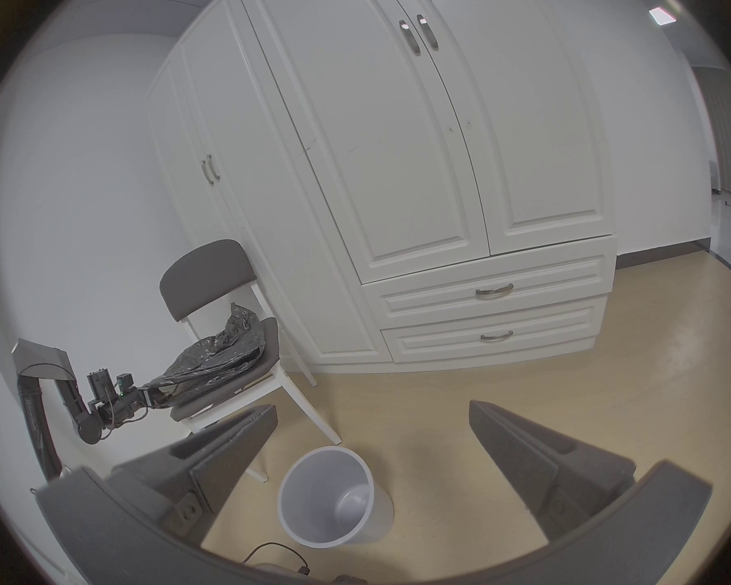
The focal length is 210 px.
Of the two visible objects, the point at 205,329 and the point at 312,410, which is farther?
the point at 205,329

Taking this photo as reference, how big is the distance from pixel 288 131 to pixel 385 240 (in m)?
0.430

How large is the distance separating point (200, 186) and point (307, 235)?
1.805ft

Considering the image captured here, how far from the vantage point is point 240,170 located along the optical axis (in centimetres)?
60.0

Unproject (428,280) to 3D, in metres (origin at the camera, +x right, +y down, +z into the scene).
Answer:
(0.184, -0.035, 0.603)

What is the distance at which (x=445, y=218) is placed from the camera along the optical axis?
51.2 cm

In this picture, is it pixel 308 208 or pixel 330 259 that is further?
pixel 330 259

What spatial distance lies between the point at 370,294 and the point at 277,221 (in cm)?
40.0

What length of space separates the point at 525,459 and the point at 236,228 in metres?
0.934

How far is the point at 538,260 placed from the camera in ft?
1.523

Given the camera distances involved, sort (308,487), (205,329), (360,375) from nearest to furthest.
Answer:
(308,487) → (360,375) → (205,329)

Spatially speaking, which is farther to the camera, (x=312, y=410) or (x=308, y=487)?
(x=312, y=410)

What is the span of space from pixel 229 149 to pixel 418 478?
1.201 metres

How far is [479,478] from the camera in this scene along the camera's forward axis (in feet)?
1.289

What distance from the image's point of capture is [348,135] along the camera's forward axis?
0.473 meters

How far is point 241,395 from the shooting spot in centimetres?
48.0

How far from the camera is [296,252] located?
0.703 meters

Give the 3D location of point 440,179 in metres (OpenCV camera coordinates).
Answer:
(0.183, -0.281, 0.470)

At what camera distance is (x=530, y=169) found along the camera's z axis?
0.383 m

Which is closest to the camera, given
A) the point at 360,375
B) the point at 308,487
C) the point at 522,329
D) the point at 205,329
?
the point at 308,487

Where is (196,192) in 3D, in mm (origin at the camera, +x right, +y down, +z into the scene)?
(-717, -431, 696)

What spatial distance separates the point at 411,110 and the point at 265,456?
4.102 ft

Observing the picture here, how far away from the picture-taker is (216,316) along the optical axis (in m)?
1.074
